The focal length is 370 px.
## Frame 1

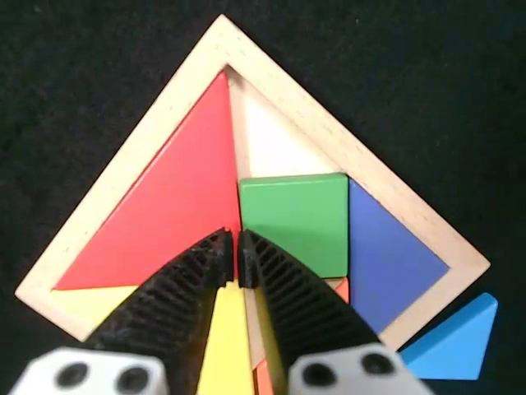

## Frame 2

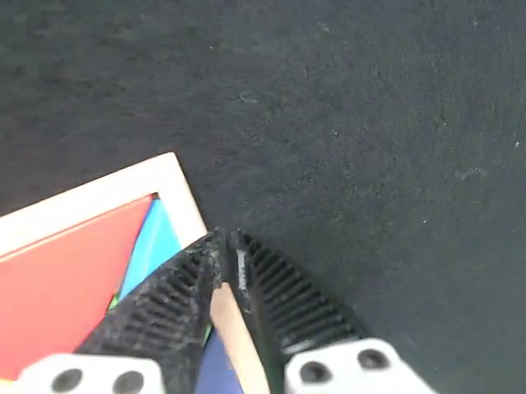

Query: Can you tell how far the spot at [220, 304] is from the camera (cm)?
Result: Roughly 14.0cm
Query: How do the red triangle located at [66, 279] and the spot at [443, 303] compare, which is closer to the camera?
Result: The red triangle located at [66, 279]
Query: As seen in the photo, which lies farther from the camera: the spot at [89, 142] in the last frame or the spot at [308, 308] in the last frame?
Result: The spot at [89, 142] in the last frame
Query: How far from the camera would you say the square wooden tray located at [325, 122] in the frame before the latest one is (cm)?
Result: Roughly 12.5cm
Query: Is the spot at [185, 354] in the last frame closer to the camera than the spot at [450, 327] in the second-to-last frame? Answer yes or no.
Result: Yes
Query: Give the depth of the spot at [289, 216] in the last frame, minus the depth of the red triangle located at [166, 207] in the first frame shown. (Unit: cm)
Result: 2.1cm
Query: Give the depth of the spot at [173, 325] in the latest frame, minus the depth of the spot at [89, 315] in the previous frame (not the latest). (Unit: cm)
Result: -5.1cm
